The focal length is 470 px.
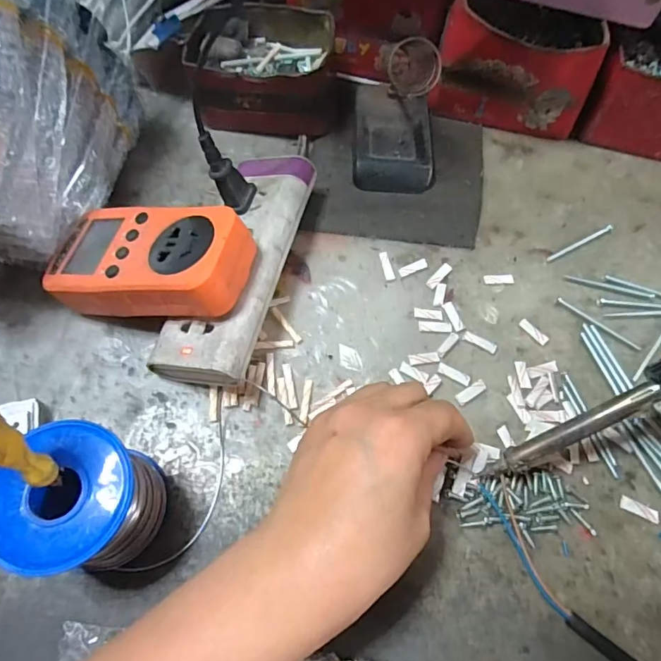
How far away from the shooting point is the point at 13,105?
26.8cm

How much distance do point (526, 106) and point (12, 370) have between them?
425mm

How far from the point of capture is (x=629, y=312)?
331 mm

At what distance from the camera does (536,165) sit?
0.395m

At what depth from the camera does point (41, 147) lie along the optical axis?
0.286m

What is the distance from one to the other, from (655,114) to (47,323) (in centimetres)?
47.9

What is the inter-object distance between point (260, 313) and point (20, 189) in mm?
156

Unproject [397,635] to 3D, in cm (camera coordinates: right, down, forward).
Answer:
(3.5, 15.8, 24.2)

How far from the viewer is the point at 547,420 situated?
29.2 centimetres

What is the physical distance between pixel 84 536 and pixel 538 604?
22.9cm

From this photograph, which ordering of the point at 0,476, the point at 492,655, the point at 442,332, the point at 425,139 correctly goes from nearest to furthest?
the point at 0,476, the point at 492,655, the point at 442,332, the point at 425,139

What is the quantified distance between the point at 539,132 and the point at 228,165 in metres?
0.272

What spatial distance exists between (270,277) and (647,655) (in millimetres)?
290

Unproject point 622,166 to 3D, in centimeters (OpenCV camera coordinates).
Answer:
(24.7, -13.9, 39.8)

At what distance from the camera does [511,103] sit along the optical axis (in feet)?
1.272

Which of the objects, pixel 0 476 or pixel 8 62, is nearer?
pixel 0 476

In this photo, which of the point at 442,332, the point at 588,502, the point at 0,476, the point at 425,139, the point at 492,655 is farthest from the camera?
the point at 425,139

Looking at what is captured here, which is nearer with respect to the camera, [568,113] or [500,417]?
[500,417]

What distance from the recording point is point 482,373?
30.8 cm

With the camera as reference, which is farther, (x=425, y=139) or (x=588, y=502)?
(x=425, y=139)

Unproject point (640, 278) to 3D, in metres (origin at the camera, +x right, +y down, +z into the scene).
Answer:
(0.229, -0.038, 0.347)

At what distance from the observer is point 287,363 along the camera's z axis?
1.011 feet

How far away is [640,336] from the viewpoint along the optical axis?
0.324 meters
